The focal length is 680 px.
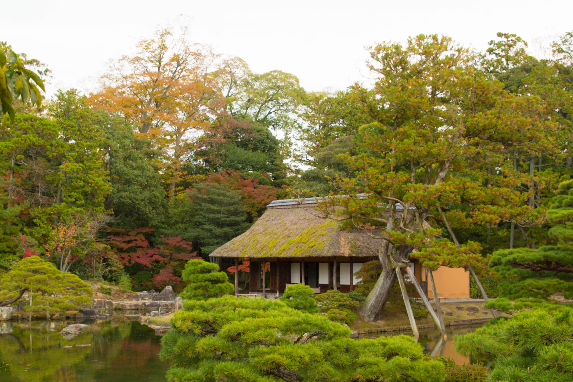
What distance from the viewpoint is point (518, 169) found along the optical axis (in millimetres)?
24958

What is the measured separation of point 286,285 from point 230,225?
8020mm

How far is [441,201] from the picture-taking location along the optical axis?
14.7 metres

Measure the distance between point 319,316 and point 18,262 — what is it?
1294 cm

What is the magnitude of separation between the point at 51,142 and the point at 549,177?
53.3ft

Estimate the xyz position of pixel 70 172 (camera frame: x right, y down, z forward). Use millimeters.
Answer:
(-7601, -646, 23158)

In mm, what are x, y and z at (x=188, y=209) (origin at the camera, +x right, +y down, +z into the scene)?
(-4021, 758, 27214)

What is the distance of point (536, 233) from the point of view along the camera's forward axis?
21.3 meters

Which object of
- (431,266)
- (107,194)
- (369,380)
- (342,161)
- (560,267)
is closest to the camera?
(369,380)

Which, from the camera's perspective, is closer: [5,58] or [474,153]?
[5,58]

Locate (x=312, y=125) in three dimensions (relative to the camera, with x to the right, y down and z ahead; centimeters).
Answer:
(101, -262, 2786)

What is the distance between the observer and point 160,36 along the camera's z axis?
30.4m

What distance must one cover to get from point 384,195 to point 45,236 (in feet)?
42.5

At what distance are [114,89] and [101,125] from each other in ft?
14.3

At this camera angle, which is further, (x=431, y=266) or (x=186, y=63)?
(x=186, y=63)

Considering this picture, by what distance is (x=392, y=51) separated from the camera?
16.3 m

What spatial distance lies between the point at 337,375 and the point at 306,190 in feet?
53.0

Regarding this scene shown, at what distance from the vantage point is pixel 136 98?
97.6 ft

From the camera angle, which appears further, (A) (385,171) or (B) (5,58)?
(A) (385,171)

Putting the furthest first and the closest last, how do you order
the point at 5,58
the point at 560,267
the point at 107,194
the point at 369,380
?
the point at 107,194
the point at 560,267
the point at 369,380
the point at 5,58

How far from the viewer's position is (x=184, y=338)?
808 centimetres

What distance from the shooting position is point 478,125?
14.4 m

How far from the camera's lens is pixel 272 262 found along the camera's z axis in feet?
73.8
